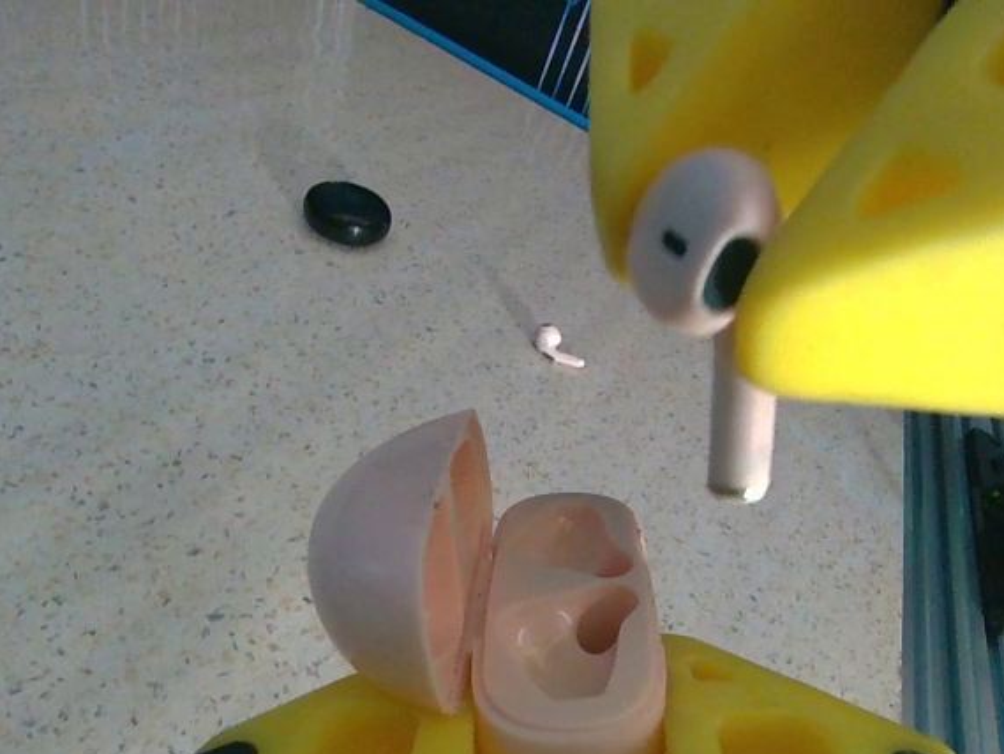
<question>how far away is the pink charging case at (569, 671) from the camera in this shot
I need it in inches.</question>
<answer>Looks like 2.8 inches.</answer>
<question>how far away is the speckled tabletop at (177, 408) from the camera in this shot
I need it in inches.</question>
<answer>Looks like 10.8 inches.</answer>
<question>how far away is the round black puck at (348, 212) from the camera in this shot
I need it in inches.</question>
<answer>Looks like 15.2 inches.</answer>
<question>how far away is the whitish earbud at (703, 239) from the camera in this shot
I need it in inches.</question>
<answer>Looks like 2.1 inches.</answer>
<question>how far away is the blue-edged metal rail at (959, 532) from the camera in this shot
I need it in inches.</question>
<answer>Looks like 16.8 inches.</answer>
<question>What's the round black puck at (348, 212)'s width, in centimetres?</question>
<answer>About 4.8 centimetres, judging by the image.</answer>
